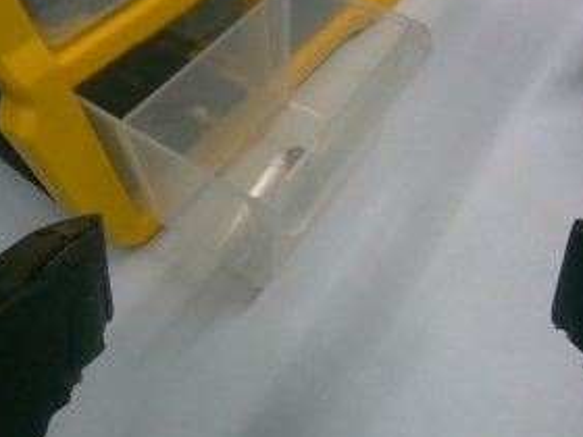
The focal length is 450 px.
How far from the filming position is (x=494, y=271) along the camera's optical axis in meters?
0.247

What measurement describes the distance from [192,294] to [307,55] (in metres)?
0.147

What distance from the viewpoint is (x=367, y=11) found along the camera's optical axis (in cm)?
20.5

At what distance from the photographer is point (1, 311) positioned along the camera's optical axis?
58 millimetres

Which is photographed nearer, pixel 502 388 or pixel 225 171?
pixel 502 388

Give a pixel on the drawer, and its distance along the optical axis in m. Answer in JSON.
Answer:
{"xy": [265, 144], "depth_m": 0.295}

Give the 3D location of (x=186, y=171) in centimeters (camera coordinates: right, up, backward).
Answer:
(-3.8, 1.7, -16.2)

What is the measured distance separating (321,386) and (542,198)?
17.4 centimetres

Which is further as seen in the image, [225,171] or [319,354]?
[225,171]

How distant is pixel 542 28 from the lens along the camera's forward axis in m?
0.358

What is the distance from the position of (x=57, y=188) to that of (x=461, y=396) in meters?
0.202

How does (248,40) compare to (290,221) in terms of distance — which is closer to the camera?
(290,221)

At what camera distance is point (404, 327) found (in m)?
0.230

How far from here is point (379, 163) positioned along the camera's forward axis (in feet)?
0.942

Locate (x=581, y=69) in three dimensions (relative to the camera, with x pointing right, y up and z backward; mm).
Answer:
(214, 110, -332)

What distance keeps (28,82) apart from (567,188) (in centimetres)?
28.8

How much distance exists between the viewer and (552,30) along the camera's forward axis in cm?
35.7

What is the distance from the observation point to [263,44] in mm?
229
